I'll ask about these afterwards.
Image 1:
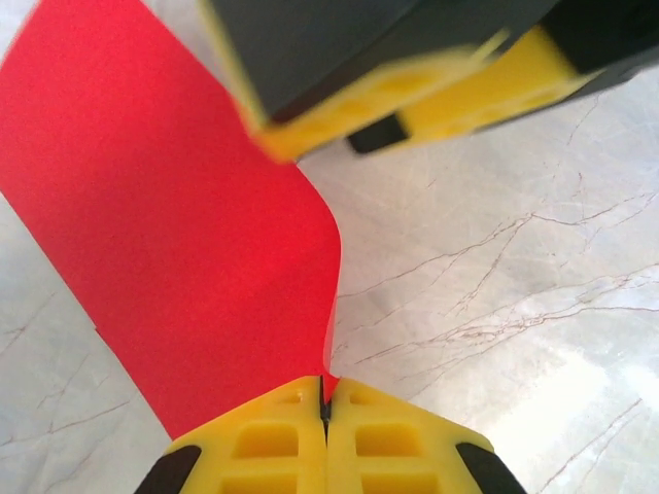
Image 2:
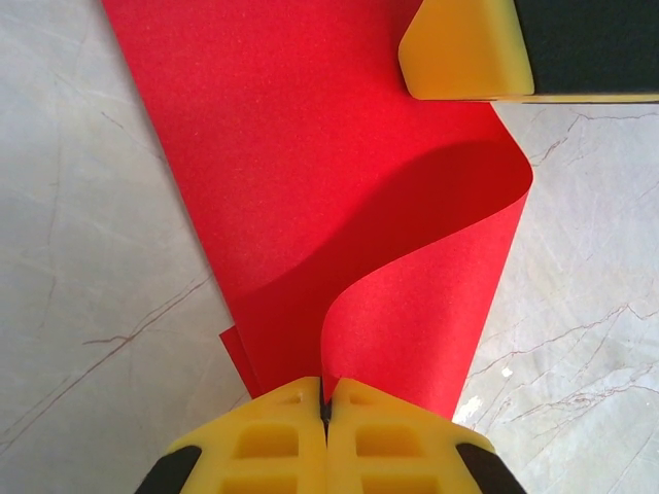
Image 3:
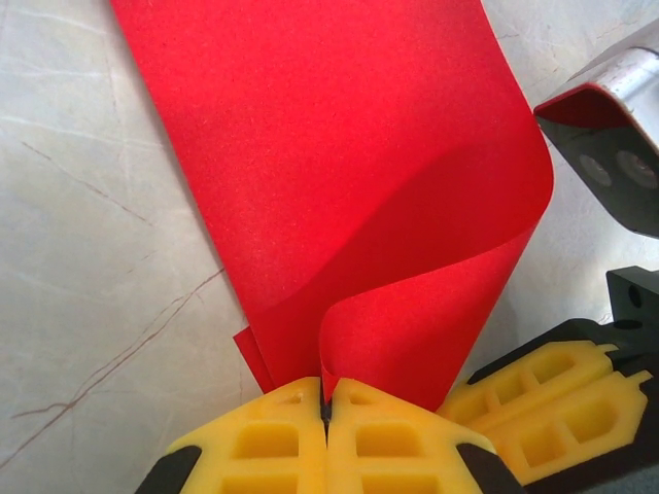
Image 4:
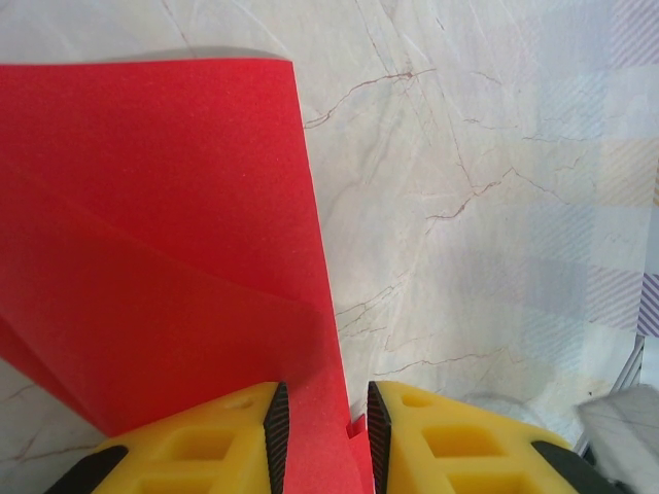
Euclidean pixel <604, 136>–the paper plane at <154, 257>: 31.7 cm
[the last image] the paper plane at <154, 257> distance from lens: 7.1 cm
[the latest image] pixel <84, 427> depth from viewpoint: 6.8 cm
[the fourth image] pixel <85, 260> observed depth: 6.4 cm
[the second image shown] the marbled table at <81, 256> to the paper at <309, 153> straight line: 5.3 cm
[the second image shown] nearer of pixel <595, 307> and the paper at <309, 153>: The paper at <309, 153>
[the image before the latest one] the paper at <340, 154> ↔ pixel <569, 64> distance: 11.1 cm
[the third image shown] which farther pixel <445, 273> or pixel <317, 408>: Pixel <445, 273>
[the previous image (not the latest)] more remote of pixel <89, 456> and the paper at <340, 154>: The paper at <340, 154>
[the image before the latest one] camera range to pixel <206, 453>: 6.2 cm
